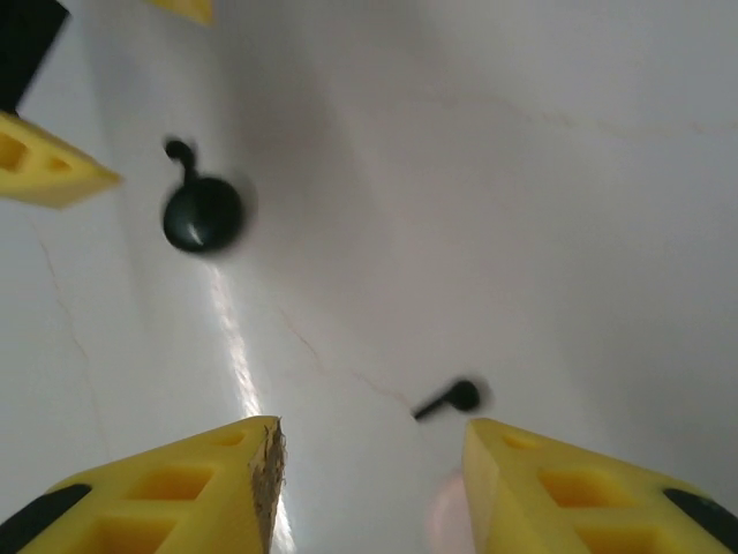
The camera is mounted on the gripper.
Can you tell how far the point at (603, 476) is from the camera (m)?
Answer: 0.068 m
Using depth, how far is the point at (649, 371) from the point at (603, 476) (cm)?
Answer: 16.0 cm
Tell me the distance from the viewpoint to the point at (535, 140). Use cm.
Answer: 23.7 cm
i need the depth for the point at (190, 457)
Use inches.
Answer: 2.8 in
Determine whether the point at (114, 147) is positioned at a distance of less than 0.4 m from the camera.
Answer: Yes
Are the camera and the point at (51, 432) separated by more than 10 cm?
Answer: Yes
